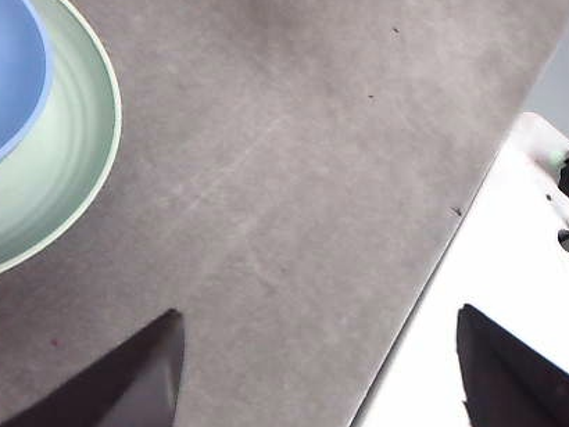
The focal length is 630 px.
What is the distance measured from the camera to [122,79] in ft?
1.231

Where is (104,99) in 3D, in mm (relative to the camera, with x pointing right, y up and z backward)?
(-94, 60, -334)

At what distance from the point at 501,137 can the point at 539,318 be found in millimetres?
150

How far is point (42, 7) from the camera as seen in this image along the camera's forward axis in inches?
13.32

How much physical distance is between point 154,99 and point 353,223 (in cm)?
14.6

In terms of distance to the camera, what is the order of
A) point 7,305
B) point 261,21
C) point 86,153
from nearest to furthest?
point 7,305
point 86,153
point 261,21

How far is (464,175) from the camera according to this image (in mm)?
467

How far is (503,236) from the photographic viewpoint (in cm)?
45.5

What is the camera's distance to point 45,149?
12.77 inches

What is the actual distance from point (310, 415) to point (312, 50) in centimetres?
25.0

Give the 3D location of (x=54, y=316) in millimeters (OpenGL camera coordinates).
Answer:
(-109, -49, -312)

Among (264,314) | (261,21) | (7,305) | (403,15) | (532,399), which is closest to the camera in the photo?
(532,399)

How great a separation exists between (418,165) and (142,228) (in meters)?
0.207

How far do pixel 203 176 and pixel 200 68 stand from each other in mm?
76

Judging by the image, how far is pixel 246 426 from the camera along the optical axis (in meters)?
0.329

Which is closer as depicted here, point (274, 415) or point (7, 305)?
point (7, 305)

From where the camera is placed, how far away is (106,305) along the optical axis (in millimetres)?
323

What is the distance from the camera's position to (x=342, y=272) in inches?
15.28

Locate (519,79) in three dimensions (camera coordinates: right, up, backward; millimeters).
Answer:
(210, 119, -546)

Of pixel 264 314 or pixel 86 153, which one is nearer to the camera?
pixel 86 153

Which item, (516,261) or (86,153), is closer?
(86,153)

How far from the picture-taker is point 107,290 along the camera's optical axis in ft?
1.072

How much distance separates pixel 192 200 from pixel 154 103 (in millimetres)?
65
